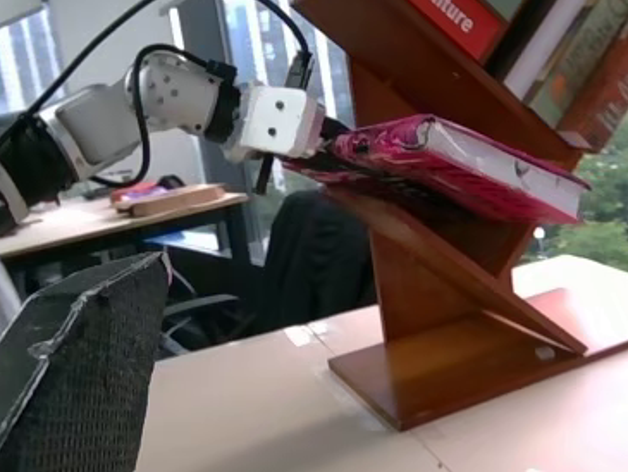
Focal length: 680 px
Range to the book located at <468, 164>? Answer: approx. 413 mm
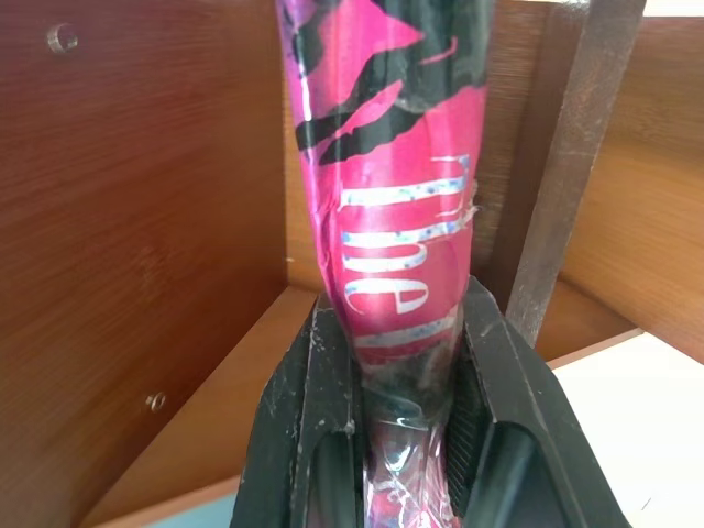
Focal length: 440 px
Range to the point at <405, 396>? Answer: approx. 66 mm
